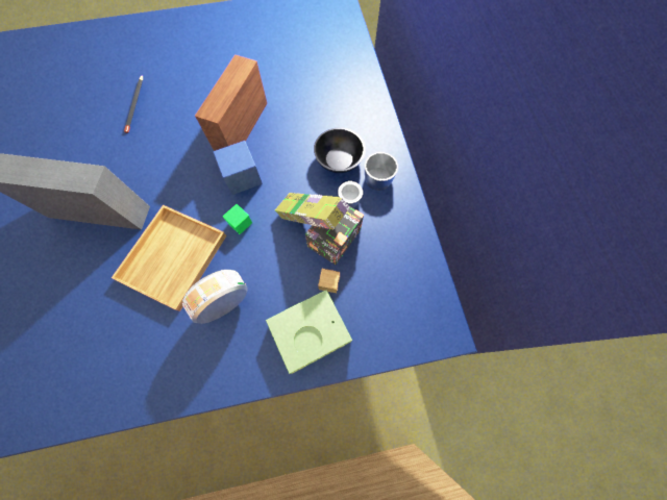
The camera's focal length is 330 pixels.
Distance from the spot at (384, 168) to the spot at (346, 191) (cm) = 8.2
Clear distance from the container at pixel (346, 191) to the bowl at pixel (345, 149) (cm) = 2.0
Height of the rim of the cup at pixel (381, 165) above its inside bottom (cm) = 3.8
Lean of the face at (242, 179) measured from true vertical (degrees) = 0
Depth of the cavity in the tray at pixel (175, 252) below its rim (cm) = 1.3
